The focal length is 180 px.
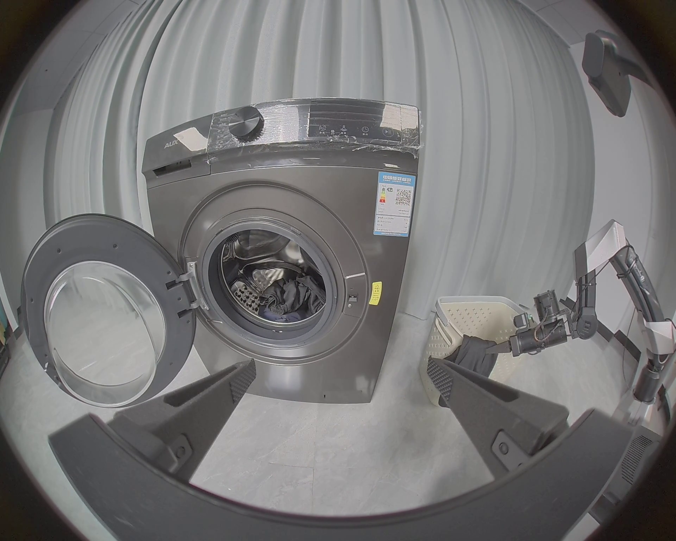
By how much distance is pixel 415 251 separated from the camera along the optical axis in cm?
93.2

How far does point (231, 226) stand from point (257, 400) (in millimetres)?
616

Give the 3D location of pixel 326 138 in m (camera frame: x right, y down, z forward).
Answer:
(-0.017, -0.207, 0.252)

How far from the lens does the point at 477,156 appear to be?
677mm

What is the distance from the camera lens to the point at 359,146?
25.9 cm

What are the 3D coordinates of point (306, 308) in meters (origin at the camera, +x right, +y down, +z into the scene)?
(-0.100, 0.126, 0.580)

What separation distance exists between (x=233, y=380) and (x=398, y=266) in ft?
1.078

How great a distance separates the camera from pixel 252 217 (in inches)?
12.70

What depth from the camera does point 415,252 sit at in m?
0.932

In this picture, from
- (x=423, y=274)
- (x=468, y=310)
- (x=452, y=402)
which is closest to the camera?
(x=452, y=402)

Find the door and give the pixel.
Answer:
[98,310]

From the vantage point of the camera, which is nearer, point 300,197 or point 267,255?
point 300,197

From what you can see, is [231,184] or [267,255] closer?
[231,184]

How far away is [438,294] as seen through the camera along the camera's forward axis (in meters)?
1.008

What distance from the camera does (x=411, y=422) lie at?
19.39 inches

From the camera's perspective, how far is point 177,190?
0.291 metres

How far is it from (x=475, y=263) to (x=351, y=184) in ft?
3.367

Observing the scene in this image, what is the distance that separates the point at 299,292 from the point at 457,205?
882 millimetres
